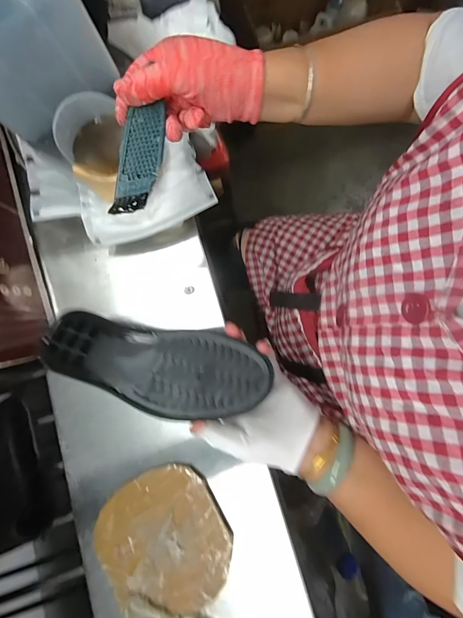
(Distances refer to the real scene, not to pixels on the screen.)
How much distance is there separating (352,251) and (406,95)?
0.583ft

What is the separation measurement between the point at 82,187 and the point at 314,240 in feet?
1.157

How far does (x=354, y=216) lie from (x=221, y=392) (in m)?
0.374

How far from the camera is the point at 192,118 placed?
0.271 metres

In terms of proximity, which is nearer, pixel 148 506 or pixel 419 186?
pixel 419 186

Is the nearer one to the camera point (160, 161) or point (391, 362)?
point (391, 362)

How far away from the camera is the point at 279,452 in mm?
297

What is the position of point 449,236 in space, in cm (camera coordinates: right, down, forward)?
(16.4, -5.5, 20.4)

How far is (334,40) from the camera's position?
252 millimetres

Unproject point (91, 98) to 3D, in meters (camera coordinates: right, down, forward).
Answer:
(-0.143, -0.218, 0.302)

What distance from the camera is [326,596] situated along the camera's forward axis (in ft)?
2.404

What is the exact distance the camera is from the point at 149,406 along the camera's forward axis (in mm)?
315

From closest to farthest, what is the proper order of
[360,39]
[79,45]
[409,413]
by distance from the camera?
[409,413] < [360,39] < [79,45]

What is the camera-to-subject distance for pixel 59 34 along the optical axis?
0.268m

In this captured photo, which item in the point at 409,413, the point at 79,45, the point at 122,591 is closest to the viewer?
the point at 409,413

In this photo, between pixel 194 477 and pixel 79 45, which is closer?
pixel 79 45

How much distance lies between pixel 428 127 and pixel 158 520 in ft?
1.630

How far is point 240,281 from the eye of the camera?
24.86 inches

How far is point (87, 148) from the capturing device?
36.3 cm

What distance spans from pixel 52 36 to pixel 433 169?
35.7cm

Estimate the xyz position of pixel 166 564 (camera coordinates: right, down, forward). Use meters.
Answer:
(-0.069, 0.286, 0.387)

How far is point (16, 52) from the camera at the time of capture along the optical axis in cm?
25.9

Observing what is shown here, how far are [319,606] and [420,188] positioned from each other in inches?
34.89
